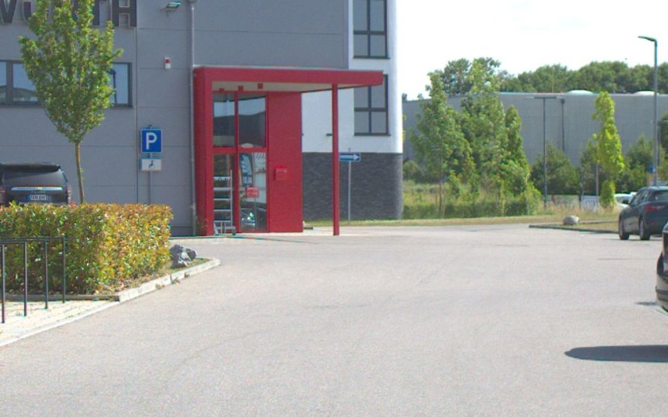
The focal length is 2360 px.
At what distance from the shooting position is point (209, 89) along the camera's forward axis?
61.4 metres

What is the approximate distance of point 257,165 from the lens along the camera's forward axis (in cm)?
6652

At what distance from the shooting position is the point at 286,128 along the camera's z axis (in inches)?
2636

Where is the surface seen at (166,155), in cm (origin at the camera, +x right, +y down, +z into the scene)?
(-433, -135, 6078)

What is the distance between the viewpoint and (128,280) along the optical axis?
30.3 metres

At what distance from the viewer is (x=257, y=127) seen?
2617 inches

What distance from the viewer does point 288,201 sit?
66942 millimetres

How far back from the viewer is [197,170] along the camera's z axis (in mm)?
61183

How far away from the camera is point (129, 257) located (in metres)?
29.6

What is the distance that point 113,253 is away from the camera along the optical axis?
1149 inches

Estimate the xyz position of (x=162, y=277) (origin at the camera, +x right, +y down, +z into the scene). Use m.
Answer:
(-2.41, 0.97, 33.17)

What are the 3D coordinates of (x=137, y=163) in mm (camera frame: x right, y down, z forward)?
(-5040, -1149, 60420)
